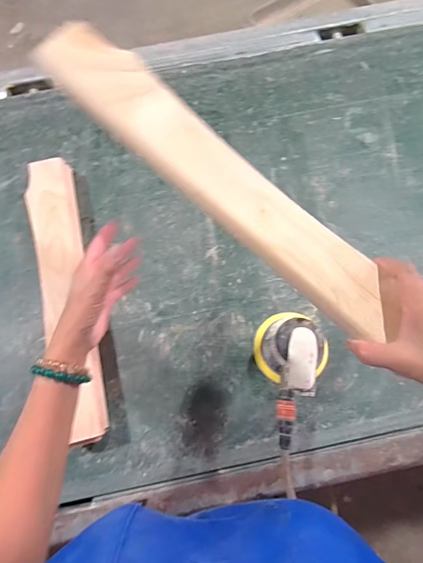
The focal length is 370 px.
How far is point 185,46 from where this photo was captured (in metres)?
0.829

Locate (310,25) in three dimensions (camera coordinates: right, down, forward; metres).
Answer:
(0.223, -0.581, 0.845)

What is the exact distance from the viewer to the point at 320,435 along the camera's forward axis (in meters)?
0.576

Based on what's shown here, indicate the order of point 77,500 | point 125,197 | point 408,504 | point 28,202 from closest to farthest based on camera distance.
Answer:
point 77,500 → point 28,202 → point 125,197 → point 408,504

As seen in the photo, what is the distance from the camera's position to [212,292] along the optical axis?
65.6 centimetres

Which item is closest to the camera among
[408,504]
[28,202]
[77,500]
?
[77,500]

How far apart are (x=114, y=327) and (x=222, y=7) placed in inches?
69.57

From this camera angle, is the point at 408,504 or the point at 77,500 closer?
the point at 77,500

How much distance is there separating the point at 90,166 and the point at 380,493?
4.033 ft

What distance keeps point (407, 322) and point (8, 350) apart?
59.7cm

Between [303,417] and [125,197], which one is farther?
[125,197]

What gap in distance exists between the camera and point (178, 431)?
23.00 inches

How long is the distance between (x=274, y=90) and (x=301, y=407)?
2.070 feet

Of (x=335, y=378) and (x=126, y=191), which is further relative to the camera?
(x=126, y=191)

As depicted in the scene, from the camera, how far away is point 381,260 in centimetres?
36.9

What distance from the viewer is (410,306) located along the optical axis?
34.1 cm

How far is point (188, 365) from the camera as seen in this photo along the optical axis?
2.018 feet

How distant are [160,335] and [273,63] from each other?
2.068ft

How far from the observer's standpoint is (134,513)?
276 mm

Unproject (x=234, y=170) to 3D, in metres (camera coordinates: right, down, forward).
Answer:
(0.023, -0.109, 0.365)

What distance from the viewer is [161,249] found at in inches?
26.69

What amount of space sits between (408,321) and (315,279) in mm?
90

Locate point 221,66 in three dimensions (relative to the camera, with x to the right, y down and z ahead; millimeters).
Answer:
(21, -467, 808)
